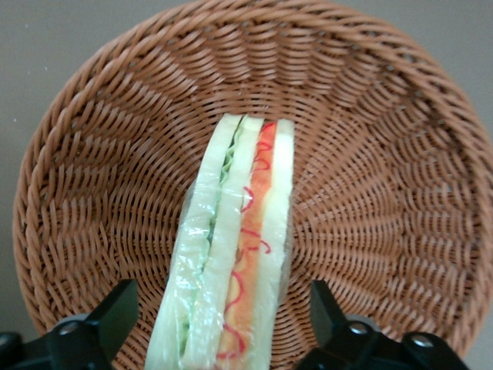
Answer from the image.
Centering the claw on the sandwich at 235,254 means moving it 6 mm to the right and 27 mm up.
